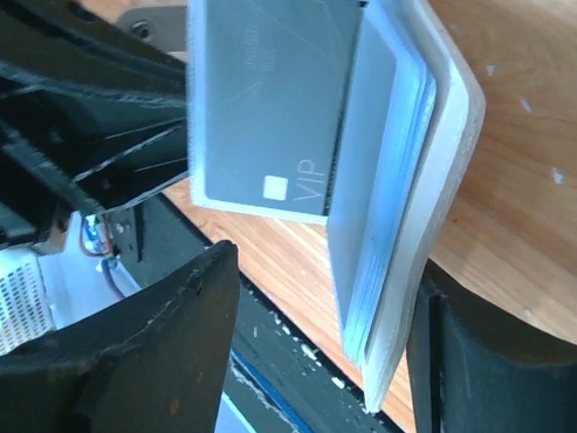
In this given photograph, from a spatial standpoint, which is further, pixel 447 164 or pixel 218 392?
pixel 218 392

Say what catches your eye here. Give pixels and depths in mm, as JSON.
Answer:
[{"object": "grey card", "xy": [269, 89], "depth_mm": 167}]

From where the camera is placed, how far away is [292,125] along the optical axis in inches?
6.85

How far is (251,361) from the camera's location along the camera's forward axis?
1.079 feet

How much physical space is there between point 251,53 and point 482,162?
81 mm

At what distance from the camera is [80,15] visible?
17.2cm

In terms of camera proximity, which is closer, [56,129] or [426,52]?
[426,52]

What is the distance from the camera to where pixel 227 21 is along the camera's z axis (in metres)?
0.157

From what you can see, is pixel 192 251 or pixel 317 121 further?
pixel 192 251

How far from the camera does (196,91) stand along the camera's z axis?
0.171 m

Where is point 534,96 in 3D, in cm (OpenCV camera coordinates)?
(6.6, -3.2, 12.7)

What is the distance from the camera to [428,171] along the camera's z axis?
0.105 metres

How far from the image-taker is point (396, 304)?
125 mm

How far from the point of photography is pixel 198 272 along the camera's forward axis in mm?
118

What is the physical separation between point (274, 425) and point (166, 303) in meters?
0.260

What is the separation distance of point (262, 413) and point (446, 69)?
28.9 cm

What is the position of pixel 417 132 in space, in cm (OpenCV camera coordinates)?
(2.8, -1.8, 10.6)

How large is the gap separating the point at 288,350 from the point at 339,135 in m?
0.154
